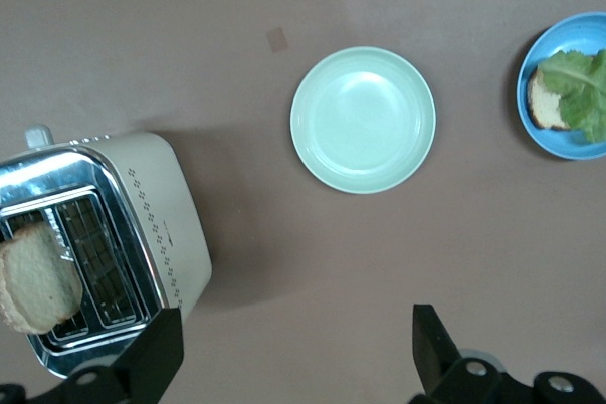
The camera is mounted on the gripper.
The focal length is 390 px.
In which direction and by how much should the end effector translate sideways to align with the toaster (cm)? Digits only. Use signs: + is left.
20.0

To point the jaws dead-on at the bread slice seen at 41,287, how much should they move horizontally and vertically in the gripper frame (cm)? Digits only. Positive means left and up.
(26.9, -7.6)

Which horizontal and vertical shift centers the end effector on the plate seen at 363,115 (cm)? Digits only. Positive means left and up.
(-6.4, 10.1)

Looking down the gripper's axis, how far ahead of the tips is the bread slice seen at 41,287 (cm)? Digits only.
21.0

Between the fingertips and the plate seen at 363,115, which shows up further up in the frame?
the plate seen at 363,115

